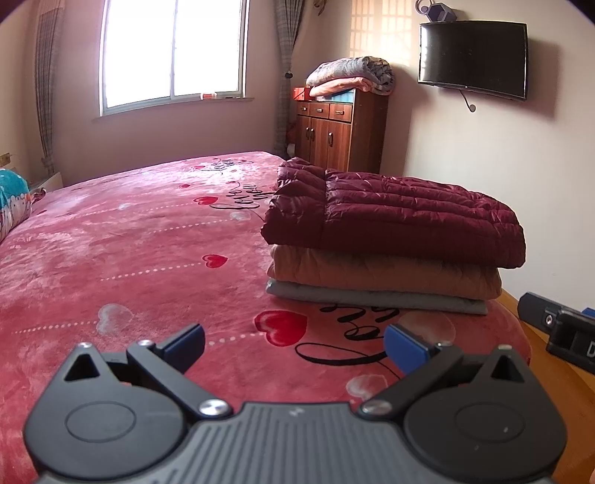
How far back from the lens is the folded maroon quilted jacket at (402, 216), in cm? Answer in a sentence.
The distance from the camera to the folded maroon quilted jacket at (402, 216) is 38.7 cm.
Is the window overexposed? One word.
Yes
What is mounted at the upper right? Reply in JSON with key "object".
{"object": "TV"}
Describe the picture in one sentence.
A gripper faces a bedroom with a large pink heart-patterned bed, a stack of folded bedding or clothing on it, a bright window, a wooden cabinet and a wall-mounted screen.
